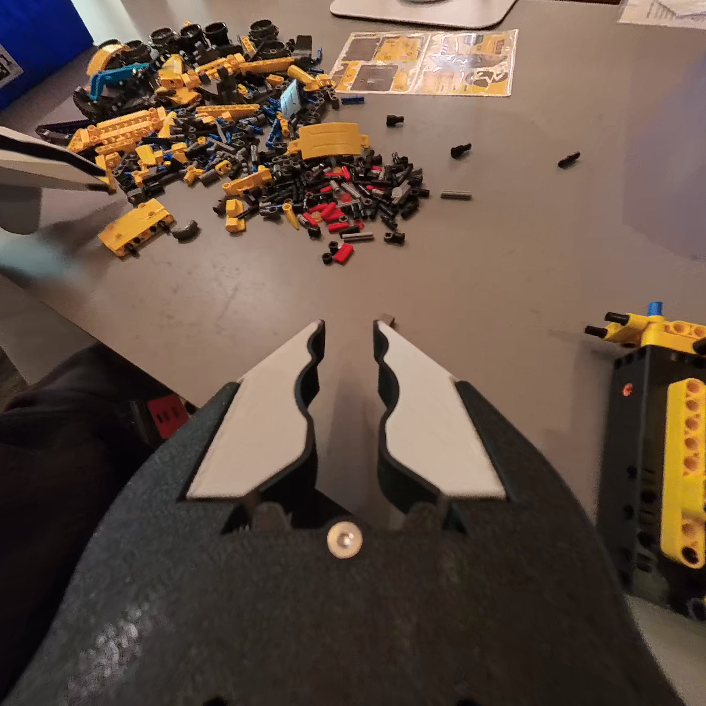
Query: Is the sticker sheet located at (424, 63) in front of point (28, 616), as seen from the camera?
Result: no
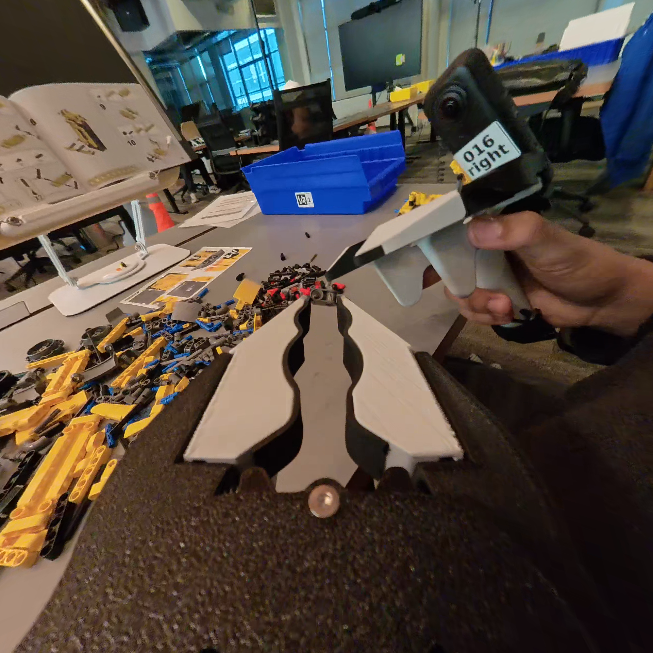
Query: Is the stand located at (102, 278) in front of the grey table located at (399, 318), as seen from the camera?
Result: no
